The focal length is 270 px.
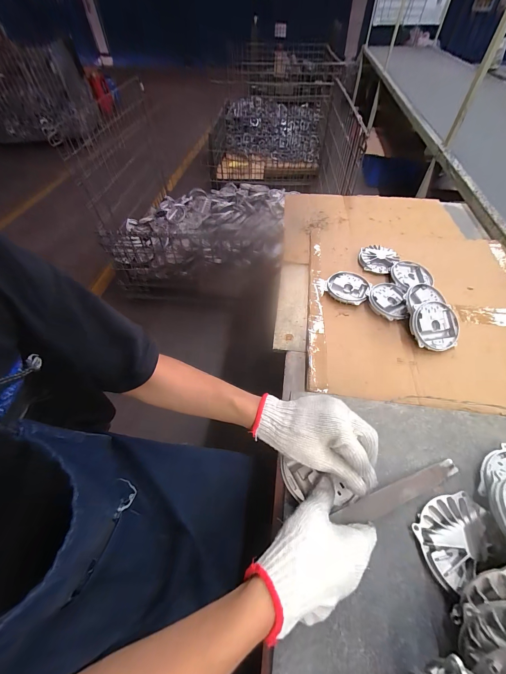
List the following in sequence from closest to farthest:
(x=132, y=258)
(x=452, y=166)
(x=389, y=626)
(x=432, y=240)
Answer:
1. (x=389, y=626)
2. (x=432, y=240)
3. (x=452, y=166)
4. (x=132, y=258)

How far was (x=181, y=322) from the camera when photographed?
1745 mm

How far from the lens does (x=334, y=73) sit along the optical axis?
2.059 m

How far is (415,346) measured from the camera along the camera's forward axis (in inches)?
23.57

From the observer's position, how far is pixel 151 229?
162.7cm

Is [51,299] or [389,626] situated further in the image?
[389,626]

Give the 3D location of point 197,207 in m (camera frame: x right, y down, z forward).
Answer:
(-0.339, -0.792, 1.647)

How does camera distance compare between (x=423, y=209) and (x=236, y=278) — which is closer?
(x=423, y=209)

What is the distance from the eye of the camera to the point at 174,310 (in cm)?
170.9

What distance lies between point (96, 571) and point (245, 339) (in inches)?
56.39

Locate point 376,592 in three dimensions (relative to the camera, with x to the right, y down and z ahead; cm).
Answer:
(14.0, 29.2, 30.7)

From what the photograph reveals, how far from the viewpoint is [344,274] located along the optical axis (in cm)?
73.2

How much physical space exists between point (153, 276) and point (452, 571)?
1.644 meters

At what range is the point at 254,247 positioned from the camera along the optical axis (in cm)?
141.4

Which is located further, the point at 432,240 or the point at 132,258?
the point at 132,258

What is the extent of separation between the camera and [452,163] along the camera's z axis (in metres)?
1.192

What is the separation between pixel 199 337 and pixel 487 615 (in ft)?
5.403

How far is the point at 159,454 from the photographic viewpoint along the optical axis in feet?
1.600

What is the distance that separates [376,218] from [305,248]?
32.5cm

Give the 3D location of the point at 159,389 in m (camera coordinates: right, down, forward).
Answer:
(-0.132, 0.074, 0.383)

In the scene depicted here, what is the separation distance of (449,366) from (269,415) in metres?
0.459

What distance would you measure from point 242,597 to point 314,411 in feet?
0.606

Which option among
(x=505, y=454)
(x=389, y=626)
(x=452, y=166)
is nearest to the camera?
(x=389, y=626)
